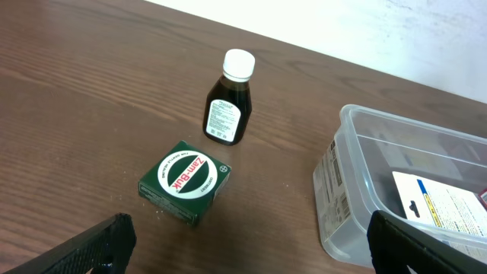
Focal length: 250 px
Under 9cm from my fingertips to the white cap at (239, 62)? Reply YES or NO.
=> NO
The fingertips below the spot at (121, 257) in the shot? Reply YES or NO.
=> NO
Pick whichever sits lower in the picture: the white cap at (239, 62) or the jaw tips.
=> the jaw tips
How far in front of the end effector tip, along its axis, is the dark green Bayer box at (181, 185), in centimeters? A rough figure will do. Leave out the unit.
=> 12
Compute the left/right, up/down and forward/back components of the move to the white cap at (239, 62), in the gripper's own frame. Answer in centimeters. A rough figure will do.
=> left by 1; up by 3; forward by 18
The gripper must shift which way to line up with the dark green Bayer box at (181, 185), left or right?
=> left
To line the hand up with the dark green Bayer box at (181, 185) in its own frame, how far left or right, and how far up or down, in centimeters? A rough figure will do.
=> left by 6; down by 7
